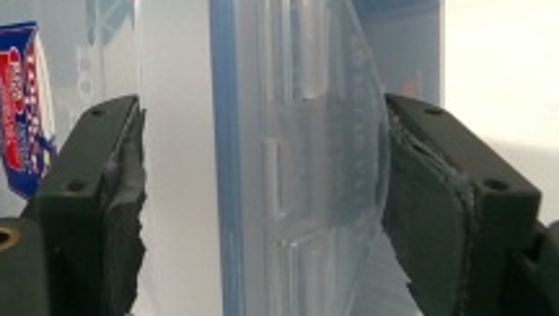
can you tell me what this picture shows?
it's a close-up of two dark gripper jaws on either side of a clear plastic piece with a blue edge, with a blue and red wrapper off to the left.

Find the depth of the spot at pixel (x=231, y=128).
8.8 cm

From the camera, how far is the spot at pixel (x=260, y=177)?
9.2 cm

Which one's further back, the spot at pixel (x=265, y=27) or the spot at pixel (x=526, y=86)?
the spot at pixel (x=526, y=86)

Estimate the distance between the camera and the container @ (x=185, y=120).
10.6 cm

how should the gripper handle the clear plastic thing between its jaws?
close gently so it doesn't crack or bend

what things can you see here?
gripper jaws, clear plastic, a blue and red wrapper

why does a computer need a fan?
it moves hot air away so the parts inside don't overheat.

